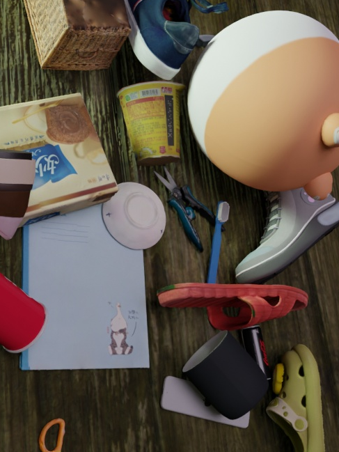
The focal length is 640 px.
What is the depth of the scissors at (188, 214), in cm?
99.8
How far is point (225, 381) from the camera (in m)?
0.862
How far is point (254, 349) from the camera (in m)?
0.951
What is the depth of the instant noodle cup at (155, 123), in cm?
97.4
